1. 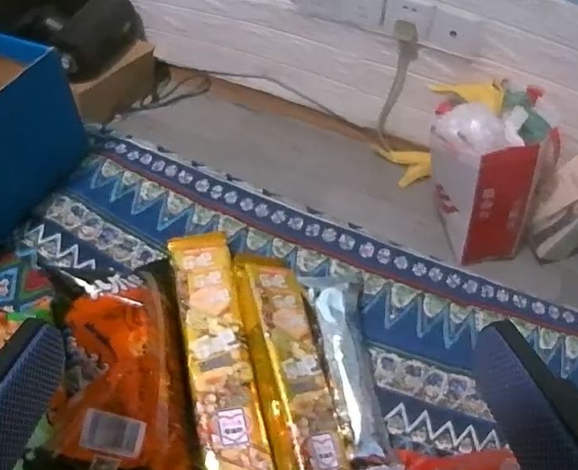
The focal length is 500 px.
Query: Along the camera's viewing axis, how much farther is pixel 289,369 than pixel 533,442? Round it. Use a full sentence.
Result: Compared with pixel 533,442, pixel 289,369 is farther from the lens by 0.22 m.
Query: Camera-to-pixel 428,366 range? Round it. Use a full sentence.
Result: Relative to the camera, pixel 428,366 sits at a depth of 0.34 m.
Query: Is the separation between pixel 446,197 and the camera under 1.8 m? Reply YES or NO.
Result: YES
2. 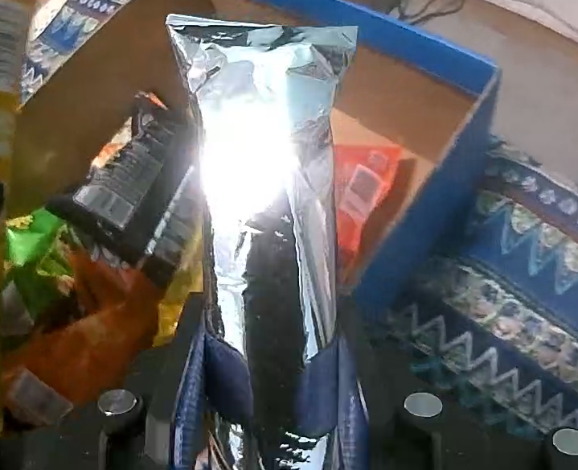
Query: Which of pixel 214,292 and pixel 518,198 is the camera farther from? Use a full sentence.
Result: Of pixel 214,292 and pixel 518,198, the one farther from the camera is pixel 518,198.
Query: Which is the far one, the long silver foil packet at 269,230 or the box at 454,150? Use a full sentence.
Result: Comparing the box at 454,150 and the long silver foil packet at 269,230, the more distant object is the box.
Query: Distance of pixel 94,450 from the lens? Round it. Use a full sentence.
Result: From the look of it, pixel 94,450 is 0.07 m from the camera.
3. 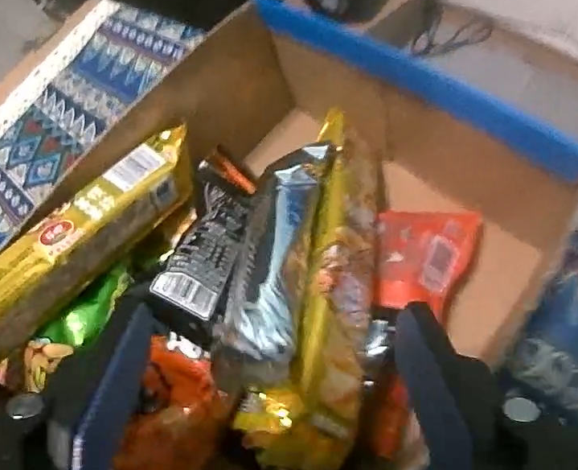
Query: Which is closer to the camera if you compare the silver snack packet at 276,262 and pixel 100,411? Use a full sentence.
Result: Between the silver snack packet at 276,262 and pixel 100,411, the one closer to the camera is pixel 100,411.
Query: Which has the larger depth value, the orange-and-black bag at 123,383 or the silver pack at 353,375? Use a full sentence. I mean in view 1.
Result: Between the orange-and-black bag at 123,383 and the silver pack at 353,375, the more distant from the lens is the silver pack.
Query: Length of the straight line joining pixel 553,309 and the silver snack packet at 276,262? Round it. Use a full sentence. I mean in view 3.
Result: The straight-line distance between pixel 553,309 and the silver snack packet at 276,262 is 0.17 m.
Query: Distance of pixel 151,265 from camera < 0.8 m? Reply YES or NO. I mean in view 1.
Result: YES
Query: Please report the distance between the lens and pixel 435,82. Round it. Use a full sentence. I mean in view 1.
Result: Pixel 435,82 lies at roughly 0.85 m from the camera.
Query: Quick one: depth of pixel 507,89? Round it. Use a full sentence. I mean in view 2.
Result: From the look of it, pixel 507,89 is 0.77 m from the camera.
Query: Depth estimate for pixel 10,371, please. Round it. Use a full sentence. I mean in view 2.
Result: Pixel 10,371 is at a depth of 0.22 m.
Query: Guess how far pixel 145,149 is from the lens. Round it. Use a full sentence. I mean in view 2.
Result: The z-distance from the camera to pixel 145,149 is 0.26 m.
